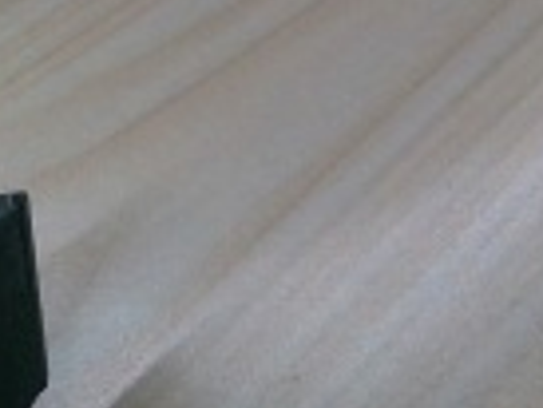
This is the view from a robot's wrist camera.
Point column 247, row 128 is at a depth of 12.6 centimetres.
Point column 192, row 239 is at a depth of 11.9 centimetres.
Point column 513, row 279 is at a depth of 10.7 centimetres.
